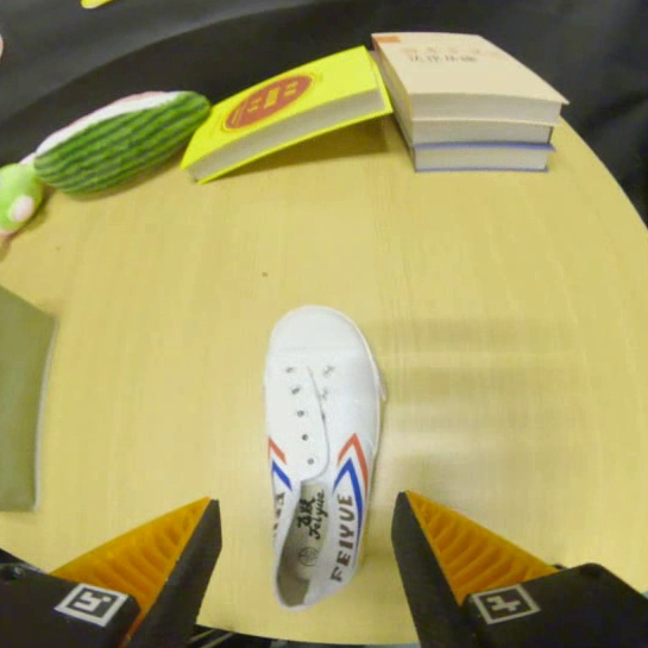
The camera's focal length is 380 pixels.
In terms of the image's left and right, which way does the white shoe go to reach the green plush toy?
left

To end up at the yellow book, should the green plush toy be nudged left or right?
right

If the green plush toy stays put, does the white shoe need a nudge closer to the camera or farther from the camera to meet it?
farther

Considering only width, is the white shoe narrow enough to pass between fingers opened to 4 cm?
no

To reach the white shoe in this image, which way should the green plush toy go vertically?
down

